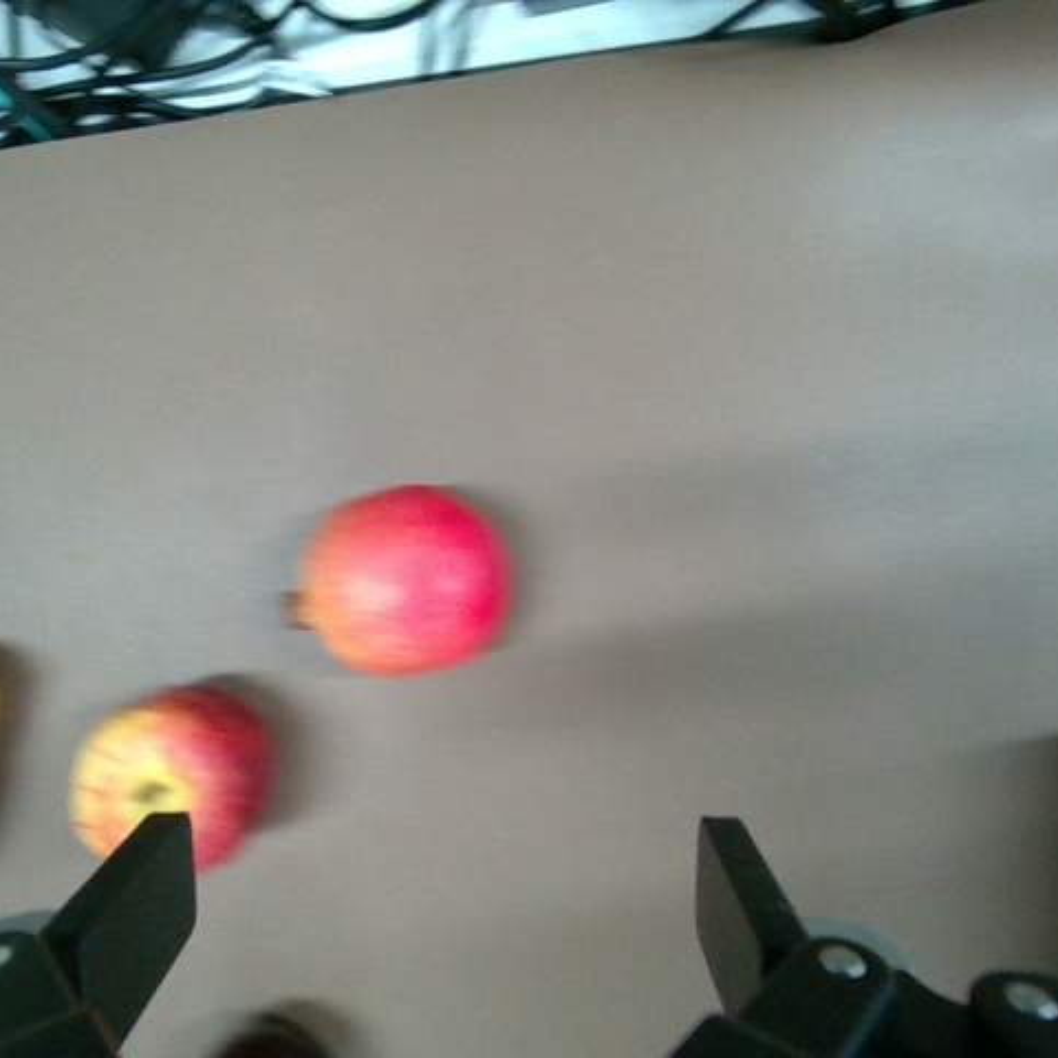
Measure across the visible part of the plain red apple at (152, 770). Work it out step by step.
Real size ≈ 7.1 cm
Opposite edges: (76, 760), (271, 786)
Size in the image = √((271 - 76)² + (786 - 760)²) = 197 px
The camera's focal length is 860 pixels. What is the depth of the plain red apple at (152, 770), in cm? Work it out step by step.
Depth = focal length · real size / size in the image = 860 · 7.1 / 197 = 31.0 cm
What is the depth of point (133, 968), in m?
0.126
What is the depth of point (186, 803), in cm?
31.0
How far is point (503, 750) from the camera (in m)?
0.371
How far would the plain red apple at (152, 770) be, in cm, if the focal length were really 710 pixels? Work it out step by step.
Depth = focal length · real size / size in the image = 710 · 7.1 / 197 = 25.6 cm
